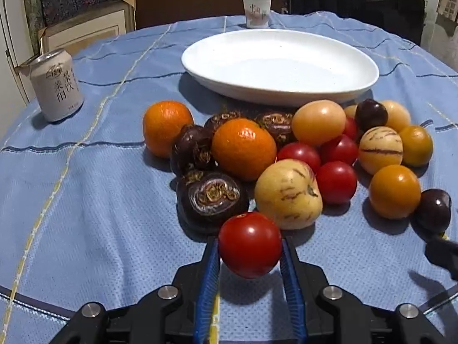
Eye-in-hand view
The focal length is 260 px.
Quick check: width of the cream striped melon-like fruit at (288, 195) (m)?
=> approximately 0.038 metres
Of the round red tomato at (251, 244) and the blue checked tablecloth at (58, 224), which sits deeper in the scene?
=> the blue checked tablecloth
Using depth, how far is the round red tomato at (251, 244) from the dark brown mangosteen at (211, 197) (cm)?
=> approximately 5.1 centimetres
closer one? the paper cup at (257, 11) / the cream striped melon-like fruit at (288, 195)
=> the cream striped melon-like fruit
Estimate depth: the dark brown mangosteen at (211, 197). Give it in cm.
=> approximately 14.9 centimetres
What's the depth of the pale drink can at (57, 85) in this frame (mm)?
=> approximately 234 millimetres
